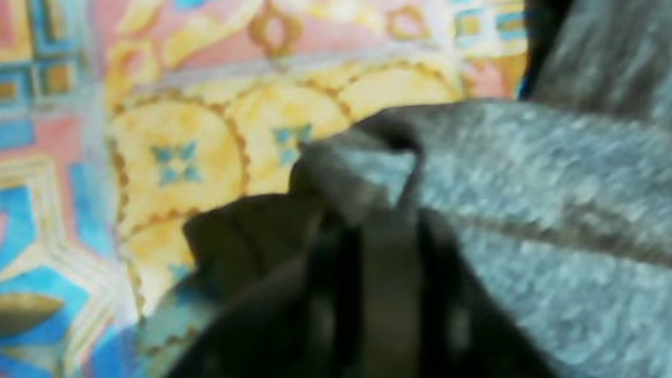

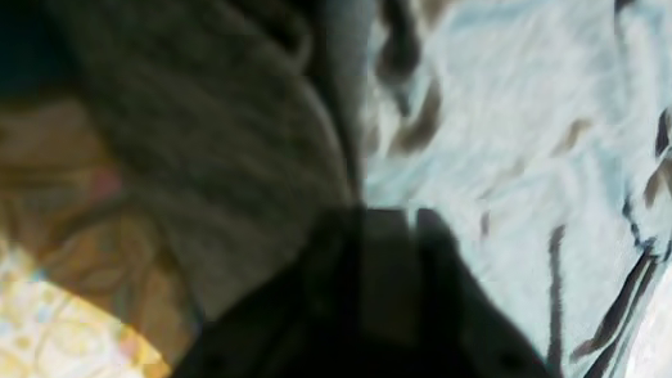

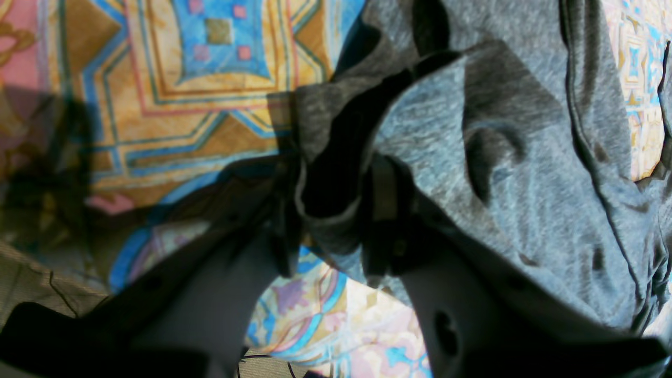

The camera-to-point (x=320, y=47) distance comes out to 5.1 inches.
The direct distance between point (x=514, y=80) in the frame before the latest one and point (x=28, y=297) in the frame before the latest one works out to 8.1 inches.
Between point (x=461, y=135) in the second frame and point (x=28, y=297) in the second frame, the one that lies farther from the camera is point (x=461, y=135) in the second frame.
